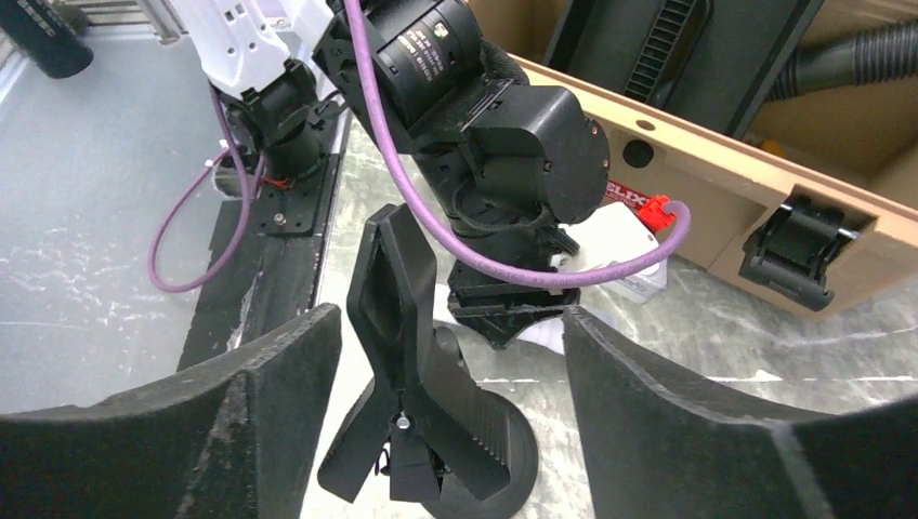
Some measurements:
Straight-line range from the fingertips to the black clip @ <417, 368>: 1.5in.
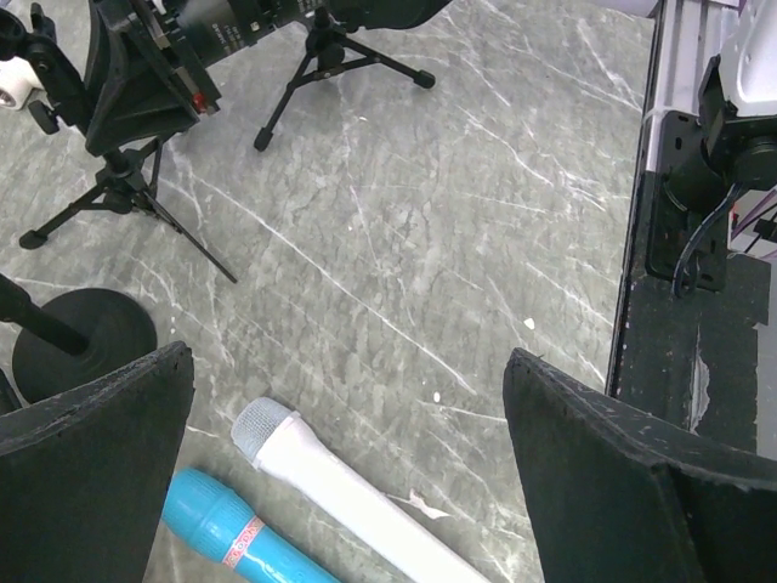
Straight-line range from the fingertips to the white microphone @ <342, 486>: 9.9in.
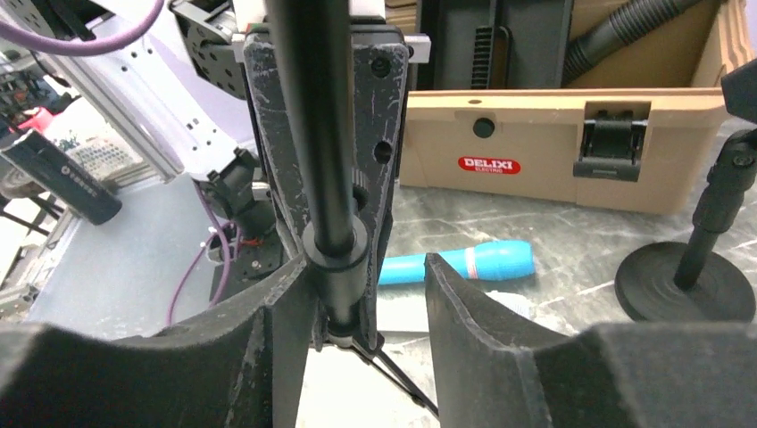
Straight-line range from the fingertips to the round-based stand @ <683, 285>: 14.3in.
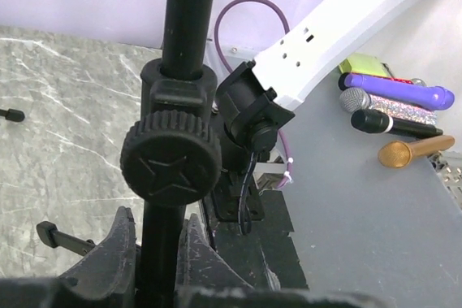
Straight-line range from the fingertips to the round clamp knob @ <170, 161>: 2.9in.
